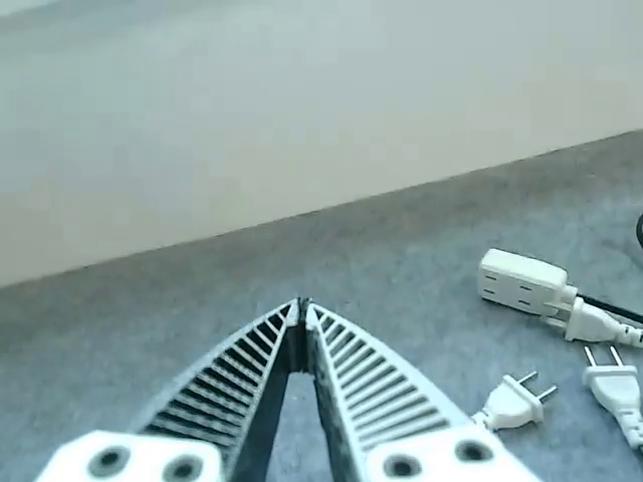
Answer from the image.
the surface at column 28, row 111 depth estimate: 0.404 m
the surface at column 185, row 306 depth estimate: 0.394 m
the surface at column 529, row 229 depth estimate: 0.349 m
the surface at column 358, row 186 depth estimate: 0.464 m
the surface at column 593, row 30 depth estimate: 0.399 m
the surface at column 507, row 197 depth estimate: 0.395 m
